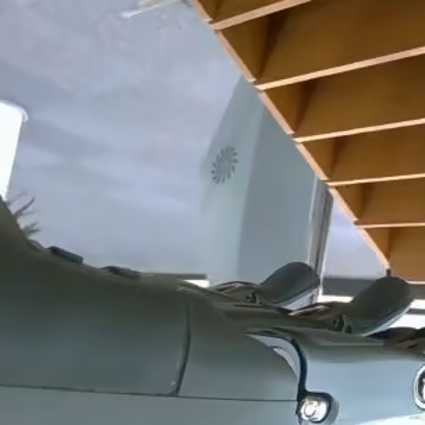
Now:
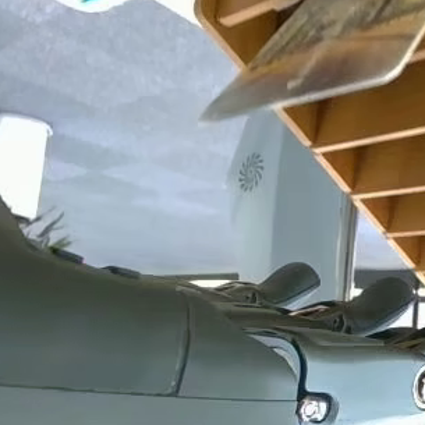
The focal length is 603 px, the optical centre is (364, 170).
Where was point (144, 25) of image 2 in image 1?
[127, 13]
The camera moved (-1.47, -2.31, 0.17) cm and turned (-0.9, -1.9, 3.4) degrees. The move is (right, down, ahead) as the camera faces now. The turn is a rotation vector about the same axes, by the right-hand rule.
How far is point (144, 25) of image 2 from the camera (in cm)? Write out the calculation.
In image 1: (127, 13)
Lens distortion: small
With the camera's turn undone = (127, 13) rotated by (0.9, 1.9, -3.4) degrees = (140, 19)
Disparity in y = 19 - 25 = -6 px, too small to triangulate
Depth by eye ≈ 202.4 cm
